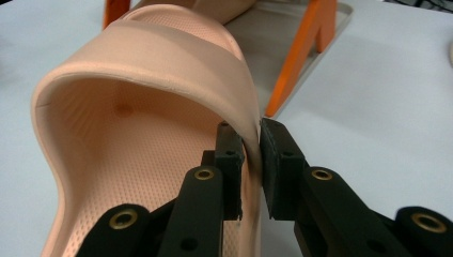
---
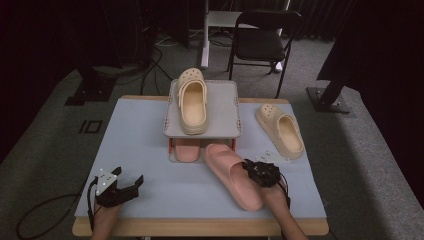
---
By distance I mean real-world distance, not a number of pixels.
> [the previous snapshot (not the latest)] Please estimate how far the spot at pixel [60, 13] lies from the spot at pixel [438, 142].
51.1 cm.
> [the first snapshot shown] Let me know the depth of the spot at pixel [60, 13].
37.0 cm.
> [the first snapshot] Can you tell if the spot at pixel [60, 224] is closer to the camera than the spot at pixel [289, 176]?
No.
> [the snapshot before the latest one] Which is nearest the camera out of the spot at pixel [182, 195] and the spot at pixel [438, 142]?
The spot at pixel [182, 195].
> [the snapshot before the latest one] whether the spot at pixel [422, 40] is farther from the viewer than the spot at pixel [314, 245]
Yes.
